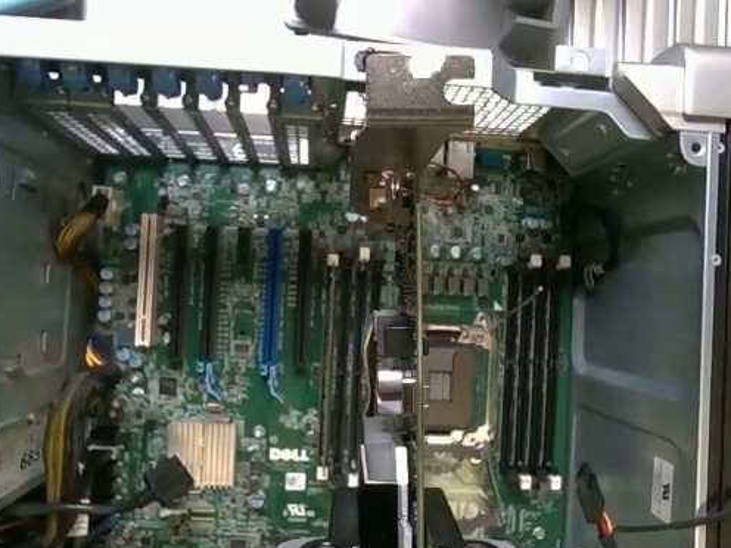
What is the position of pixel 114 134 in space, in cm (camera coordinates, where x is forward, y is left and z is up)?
(32.7, 14.4, 8.0)

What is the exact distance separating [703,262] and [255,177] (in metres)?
0.27

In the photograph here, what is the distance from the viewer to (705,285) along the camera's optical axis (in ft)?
0.85

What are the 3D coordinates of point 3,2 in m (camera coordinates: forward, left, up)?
(0.365, 0.232, 0.174)

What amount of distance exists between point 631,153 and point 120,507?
0.33 meters

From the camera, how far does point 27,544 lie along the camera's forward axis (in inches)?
12.04

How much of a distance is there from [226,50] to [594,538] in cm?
34.2

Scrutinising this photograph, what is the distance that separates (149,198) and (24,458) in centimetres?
17.6

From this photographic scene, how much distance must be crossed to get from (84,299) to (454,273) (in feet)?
0.80

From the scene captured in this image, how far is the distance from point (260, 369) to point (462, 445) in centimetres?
14.4

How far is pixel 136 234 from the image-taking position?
0.38 metres

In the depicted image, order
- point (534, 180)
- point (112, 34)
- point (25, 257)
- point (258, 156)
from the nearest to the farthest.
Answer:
point (112, 34) → point (25, 257) → point (258, 156) → point (534, 180)

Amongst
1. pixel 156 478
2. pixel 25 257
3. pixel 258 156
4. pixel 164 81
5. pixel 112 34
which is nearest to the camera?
pixel 112 34

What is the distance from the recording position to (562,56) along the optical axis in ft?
0.89

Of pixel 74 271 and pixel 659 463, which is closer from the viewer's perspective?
pixel 659 463

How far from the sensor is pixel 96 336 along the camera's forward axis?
1.163 ft

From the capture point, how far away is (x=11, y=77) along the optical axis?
0.27m

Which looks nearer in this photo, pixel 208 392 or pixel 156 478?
pixel 156 478

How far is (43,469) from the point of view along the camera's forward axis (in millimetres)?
325

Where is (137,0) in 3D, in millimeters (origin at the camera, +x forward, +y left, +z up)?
(407, 161, 194)

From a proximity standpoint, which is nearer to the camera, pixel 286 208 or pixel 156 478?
pixel 156 478

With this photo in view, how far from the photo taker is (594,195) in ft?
1.26

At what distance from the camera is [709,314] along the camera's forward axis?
257 millimetres
